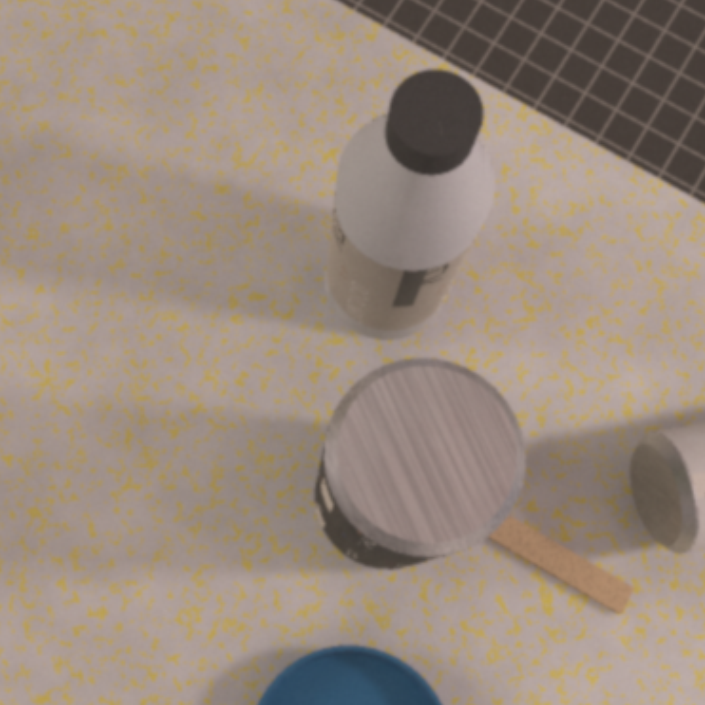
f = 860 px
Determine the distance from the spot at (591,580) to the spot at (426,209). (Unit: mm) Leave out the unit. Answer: 190
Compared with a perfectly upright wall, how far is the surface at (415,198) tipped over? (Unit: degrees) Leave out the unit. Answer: 29
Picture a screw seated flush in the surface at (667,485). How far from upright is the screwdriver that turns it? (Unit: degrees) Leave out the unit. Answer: 89
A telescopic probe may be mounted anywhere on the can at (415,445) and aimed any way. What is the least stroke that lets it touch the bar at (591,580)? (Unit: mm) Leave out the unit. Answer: 14
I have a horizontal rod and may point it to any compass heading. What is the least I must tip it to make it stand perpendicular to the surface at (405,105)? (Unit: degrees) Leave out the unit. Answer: 90
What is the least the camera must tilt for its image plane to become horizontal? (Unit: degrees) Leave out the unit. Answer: 17
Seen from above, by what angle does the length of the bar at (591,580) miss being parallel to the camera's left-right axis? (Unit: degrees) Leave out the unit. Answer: 30
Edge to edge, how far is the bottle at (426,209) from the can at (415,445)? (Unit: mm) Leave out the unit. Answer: 43
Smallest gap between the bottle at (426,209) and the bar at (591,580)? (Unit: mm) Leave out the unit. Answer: 92
